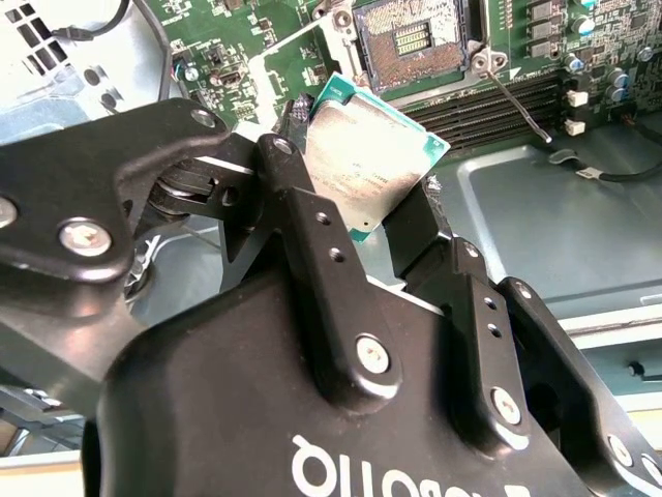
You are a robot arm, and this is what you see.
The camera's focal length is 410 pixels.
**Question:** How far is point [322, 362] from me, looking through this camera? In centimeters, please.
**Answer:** 6.8

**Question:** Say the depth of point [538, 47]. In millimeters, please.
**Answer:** 235

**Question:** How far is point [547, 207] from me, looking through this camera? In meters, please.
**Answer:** 0.242

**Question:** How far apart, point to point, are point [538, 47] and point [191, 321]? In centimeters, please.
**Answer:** 25.6

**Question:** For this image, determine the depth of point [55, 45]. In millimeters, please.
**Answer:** 243

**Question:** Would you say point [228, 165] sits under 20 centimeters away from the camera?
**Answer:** yes

